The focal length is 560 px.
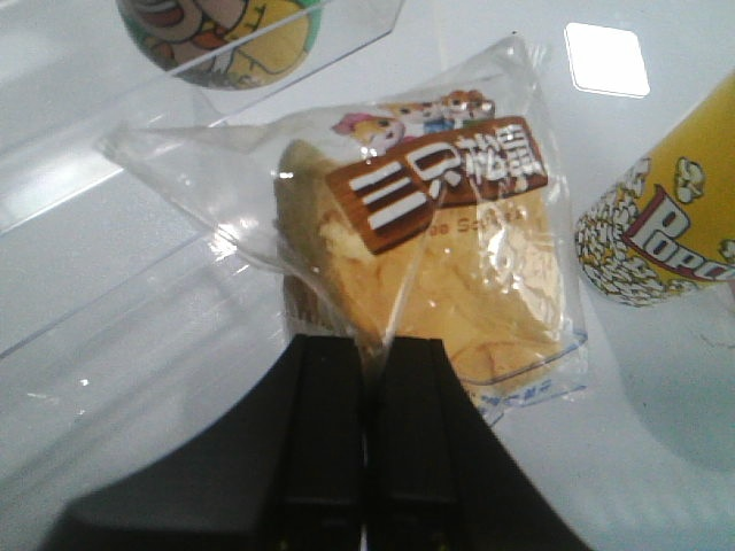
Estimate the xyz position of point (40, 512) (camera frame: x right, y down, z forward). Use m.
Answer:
(-0.168, 0.135, 0.291)

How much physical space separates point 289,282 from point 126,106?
306 mm

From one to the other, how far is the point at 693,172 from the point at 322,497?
11.86 inches

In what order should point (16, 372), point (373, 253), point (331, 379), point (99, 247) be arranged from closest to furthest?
point (331, 379)
point (373, 253)
point (16, 372)
point (99, 247)

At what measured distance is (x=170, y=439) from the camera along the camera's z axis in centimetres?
31.9

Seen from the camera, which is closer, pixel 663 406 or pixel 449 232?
pixel 449 232

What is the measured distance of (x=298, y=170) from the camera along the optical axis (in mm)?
159

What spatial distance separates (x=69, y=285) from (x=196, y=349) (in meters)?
0.09

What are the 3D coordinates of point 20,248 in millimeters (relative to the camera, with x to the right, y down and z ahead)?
(-212, -1, 345)

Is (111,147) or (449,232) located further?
(111,147)

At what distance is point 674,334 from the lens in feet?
1.36

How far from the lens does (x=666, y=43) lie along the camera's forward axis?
1.783 feet

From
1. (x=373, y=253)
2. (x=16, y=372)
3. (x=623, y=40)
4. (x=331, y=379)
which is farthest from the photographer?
(x=623, y=40)

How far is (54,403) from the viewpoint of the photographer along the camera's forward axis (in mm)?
314

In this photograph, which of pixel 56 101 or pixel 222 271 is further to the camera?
pixel 56 101

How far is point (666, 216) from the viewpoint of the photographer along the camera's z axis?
328mm

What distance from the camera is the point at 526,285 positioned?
153 mm

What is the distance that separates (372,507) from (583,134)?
0.45 meters

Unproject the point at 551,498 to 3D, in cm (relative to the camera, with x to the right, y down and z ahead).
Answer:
(11.3, 15.4, 35.0)

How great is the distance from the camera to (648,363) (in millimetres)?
401

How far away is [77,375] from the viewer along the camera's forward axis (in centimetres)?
32.2

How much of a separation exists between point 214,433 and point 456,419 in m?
0.04

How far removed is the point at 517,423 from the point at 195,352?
0.21 m
